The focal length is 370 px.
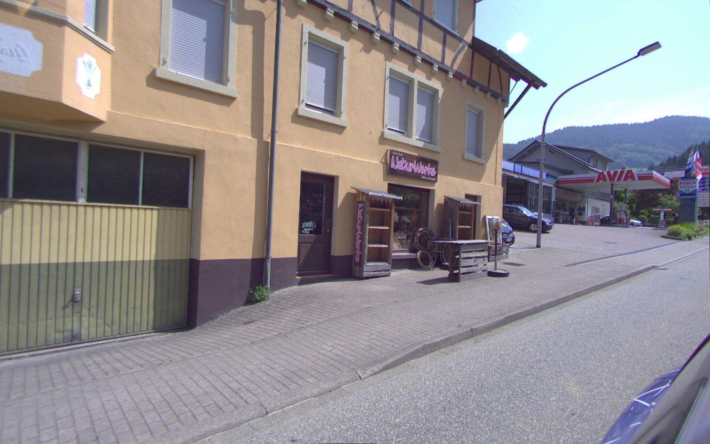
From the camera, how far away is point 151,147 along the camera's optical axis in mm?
5841

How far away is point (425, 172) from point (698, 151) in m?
34.5

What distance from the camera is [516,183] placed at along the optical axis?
39.1 meters

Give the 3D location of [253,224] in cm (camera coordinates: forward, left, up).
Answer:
(676, 177, -11)

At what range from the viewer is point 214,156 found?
6223 millimetres

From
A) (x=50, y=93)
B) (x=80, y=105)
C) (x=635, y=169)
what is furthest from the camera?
(x=635, y=169)

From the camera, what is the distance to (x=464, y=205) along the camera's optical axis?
11.0 metres

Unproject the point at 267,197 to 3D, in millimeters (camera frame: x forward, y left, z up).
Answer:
(6930, 1567, 380)

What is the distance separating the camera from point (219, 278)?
6.35m

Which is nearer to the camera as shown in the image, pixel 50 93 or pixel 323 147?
pixel 50 93

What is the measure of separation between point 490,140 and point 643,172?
96.9 ft

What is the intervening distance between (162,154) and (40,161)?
1.54 metres

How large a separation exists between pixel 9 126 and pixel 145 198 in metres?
1.79

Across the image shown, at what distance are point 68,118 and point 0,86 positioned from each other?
32.1 inches

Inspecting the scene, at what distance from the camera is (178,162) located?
6119mm

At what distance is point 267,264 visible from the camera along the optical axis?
22.4 ft

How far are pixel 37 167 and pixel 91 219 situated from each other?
36.2 inches

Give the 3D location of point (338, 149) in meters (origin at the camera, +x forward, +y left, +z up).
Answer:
(8.05, 0.26, 1.44)

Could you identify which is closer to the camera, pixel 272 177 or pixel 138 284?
pixel 138 284

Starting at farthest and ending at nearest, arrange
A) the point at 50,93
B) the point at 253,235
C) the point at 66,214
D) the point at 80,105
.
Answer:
the point at 253,235 → the point at 66,214 → the point at 80,105 → the point at 50,93

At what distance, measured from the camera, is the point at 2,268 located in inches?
186

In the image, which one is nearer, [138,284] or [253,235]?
[138,284]

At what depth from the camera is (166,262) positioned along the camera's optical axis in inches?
238
